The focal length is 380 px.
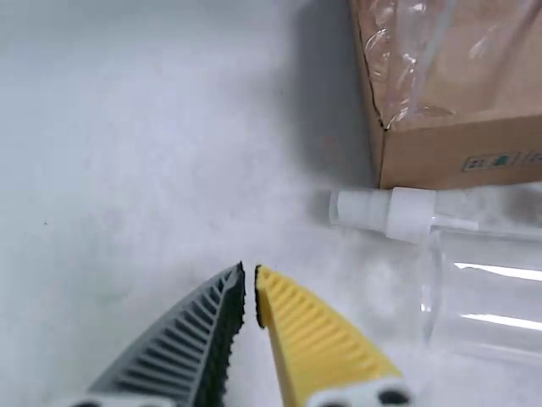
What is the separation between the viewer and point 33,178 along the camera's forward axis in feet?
0.68

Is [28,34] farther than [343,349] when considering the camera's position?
Yes

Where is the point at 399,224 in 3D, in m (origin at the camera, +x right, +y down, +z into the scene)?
(0.050, 0.008, 0.151)

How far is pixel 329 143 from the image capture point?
0.18m

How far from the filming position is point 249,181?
0.600 feet

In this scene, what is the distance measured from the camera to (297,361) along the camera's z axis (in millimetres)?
89

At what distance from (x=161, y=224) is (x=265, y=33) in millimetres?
121

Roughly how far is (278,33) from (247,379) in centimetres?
17.6

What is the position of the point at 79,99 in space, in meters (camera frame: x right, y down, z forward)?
(-0.112, -0.061, 0.223)

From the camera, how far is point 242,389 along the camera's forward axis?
149 millimetres

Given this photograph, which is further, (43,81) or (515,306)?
(43,81)

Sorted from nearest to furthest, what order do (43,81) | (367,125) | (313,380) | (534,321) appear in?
(313,380)
(534,321)
(367,125)
(43,81)

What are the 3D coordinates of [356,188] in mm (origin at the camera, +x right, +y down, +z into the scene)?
(38, -7, 171)

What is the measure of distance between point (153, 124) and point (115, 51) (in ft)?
0.21

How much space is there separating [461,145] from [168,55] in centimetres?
16.9

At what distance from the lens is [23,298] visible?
181mm

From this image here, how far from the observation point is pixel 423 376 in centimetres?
14.0

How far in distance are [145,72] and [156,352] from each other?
179mm

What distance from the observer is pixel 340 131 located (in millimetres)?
183

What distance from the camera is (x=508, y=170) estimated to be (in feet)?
0.48

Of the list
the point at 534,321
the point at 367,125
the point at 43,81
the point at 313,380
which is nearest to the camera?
the point at 313,380

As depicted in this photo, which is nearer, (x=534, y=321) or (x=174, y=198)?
(x=534, y=321)

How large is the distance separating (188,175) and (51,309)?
0.09 metres
